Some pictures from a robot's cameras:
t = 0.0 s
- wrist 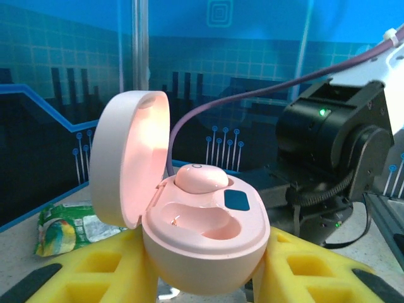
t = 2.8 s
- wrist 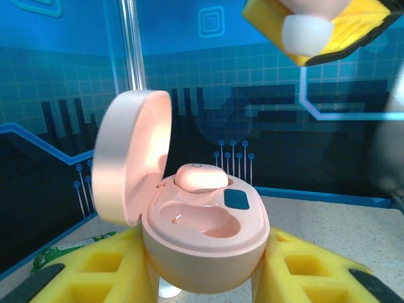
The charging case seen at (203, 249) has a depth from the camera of 6.0 centimetres.
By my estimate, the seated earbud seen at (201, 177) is 9.2 centimetres from the camera.
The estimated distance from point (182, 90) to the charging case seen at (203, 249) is 74.0 centimetres.
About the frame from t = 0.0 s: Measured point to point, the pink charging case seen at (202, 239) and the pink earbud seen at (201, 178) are 3.1 centimetres apart.
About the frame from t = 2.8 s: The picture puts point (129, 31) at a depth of 74.5 centimetres.
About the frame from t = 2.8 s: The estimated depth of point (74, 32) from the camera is 59.4 centimetres.
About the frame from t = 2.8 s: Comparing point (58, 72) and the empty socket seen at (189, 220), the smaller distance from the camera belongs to the empty socket seen at (189, 220).
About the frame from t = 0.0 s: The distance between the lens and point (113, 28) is 70.2 centimetres.
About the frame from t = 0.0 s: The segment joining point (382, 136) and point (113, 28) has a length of 73.7 centimetres.
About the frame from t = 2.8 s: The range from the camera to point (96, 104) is 66.9 centimetres.
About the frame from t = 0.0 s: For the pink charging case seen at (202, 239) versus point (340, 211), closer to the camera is the pink charging case seen at (202, 239).
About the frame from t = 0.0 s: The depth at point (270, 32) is 68.4 centimetres.
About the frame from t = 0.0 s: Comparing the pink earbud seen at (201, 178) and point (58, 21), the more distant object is point (58, 21).
